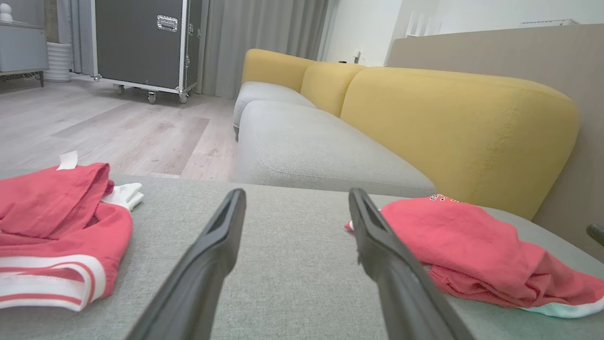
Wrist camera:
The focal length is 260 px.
(1) Which is farther from the spot the photo was taken from, the point at [270, 330] or the point at [207, 59]? Reply in plain English.
Solution: That would be the point at [207, 59].
(2) Which is farther from the spot the photo was taken from, the point at [470, 142] or the point at [234, 73]? Reply in plain English.
Solution: That would be the point at [234, 73].
(3) Which is farther from the spot the photo was taken from, the point at [548, 18] or the point at [557, 156]? Reply in plain English.
Solution: That would be the point at [548, 18].
(4) How far back from the lens is the point at [393, 148]? A rough figure will do. Reply in plain English.
Solution: Depth: 1104mm.
(5) need distance the point at [234, 73] to the point at [393, 148]
A rough figure will do. Reply in plain English.
Solution: roughly 2884mm
(6) Find the distance between the point at [207, 59] and the point at [470, 142]. A rough figure will do. Reply in plain English.
Solution: Around 3307mm.
